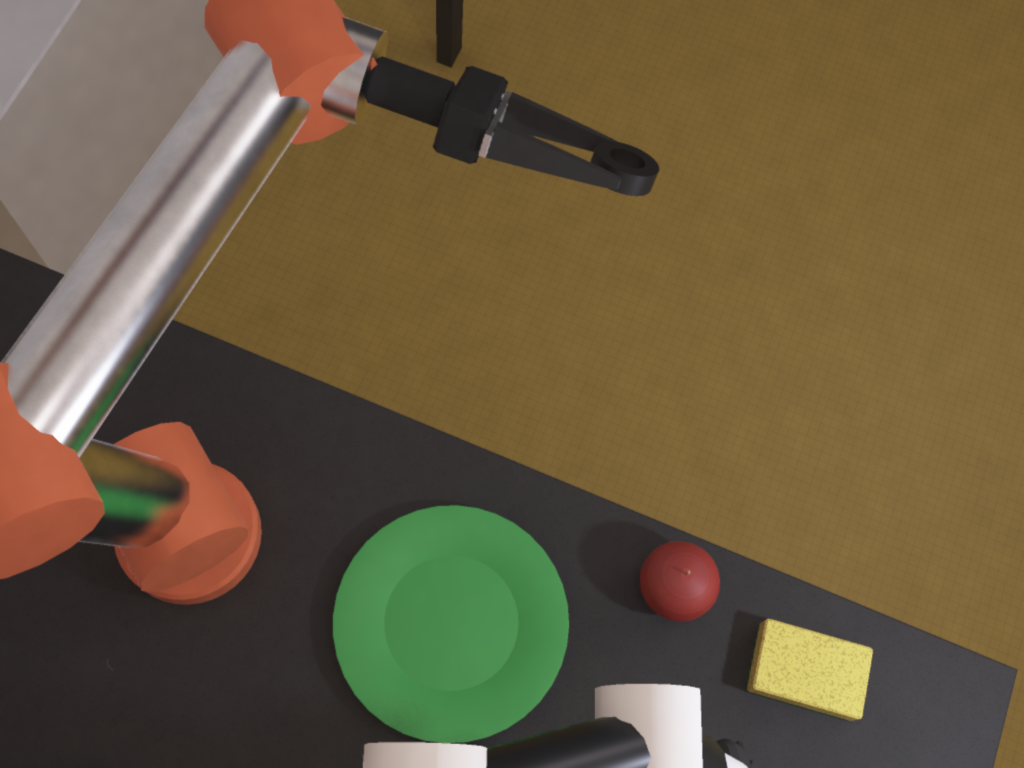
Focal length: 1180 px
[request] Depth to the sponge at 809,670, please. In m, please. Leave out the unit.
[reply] 1.135
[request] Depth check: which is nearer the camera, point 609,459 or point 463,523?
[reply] point 463,523
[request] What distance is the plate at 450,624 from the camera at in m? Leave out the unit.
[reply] 1.157
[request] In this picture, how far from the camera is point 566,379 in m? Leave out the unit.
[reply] 2.108
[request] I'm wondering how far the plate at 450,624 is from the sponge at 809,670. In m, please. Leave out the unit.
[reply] 0.349
